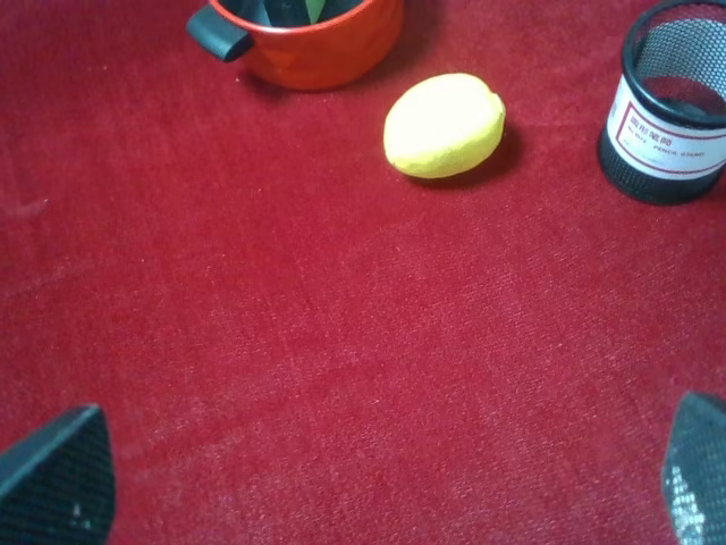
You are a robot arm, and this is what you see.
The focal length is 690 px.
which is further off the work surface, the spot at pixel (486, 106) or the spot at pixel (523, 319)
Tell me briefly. It's the spot at pixel (486, 106).
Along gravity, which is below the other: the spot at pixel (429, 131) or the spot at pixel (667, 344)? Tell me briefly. It's the spot at pixel (667, 344).
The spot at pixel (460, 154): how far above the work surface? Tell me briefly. It's 3.8 centimetres up.
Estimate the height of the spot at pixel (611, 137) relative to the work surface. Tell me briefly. It's 3.3 centimetres up.
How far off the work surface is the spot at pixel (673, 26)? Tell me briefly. It's 8.1 centimetres up.
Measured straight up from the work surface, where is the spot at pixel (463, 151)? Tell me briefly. It's 4.0 centimetres up.
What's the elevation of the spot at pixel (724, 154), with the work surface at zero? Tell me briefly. Its height is 5.3 centimetres.
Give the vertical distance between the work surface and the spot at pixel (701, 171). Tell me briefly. It's 3.9 centimetres up.
